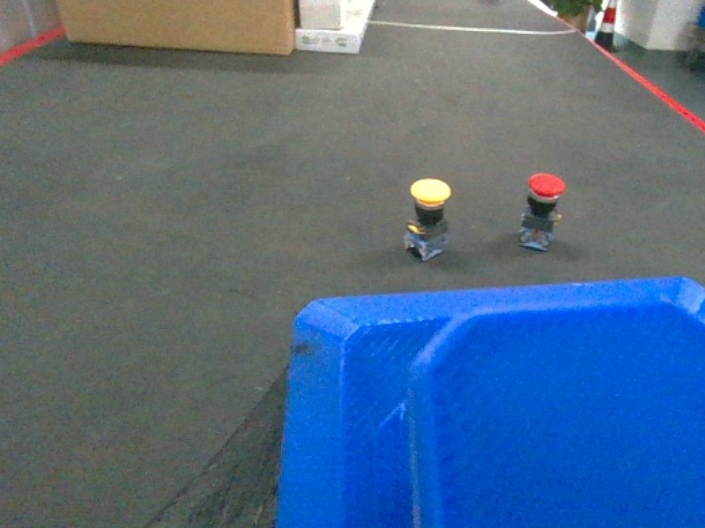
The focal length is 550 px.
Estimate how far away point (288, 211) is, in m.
0.64
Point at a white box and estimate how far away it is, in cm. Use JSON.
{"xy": [322, 0], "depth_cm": 116.3}
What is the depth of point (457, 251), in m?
0.59
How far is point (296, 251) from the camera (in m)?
0.57
